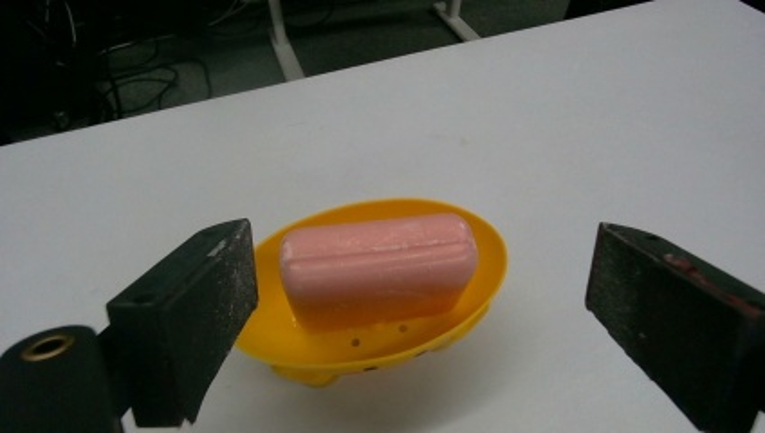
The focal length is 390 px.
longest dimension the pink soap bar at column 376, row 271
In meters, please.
Around 0.075 m

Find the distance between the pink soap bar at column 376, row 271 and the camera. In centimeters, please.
Around 14.9 cm

